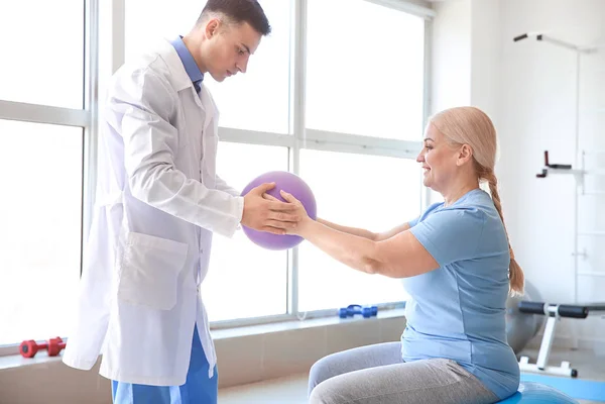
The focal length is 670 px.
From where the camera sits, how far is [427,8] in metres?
5.22

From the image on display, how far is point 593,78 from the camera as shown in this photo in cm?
502

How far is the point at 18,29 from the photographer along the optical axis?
120 inches

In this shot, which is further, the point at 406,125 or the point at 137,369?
the point at 406,125

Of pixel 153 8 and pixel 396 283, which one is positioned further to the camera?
pixel 396 283

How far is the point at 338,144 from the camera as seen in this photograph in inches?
180

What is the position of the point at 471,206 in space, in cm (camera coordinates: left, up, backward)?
(-47, -1, -183)

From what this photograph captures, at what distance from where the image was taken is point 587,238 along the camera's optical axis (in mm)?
5039

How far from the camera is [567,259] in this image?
16.8ft

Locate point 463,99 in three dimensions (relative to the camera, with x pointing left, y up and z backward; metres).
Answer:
(-1.25, 0.80, -5.18)

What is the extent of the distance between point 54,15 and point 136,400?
7.00 ft

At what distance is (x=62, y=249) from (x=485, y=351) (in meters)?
2.20

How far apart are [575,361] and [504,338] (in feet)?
10.1

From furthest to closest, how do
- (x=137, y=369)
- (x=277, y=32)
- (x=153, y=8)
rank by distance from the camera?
(x=277, y=32)
(x=153, y=8)
(x=137, y=369)

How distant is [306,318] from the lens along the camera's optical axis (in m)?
4.34

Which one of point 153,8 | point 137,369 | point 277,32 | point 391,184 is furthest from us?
point 391,184

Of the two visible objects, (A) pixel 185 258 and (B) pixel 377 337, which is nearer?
(A) pixel 185 258

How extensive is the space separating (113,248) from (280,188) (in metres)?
0.52

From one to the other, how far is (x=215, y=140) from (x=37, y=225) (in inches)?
59.4

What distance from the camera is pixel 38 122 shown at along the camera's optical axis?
3.10 m

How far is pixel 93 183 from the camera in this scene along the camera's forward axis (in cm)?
324

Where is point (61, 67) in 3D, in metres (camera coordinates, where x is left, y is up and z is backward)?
(1.17, 0.65, -3.22)

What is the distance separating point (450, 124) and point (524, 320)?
292 centimetres
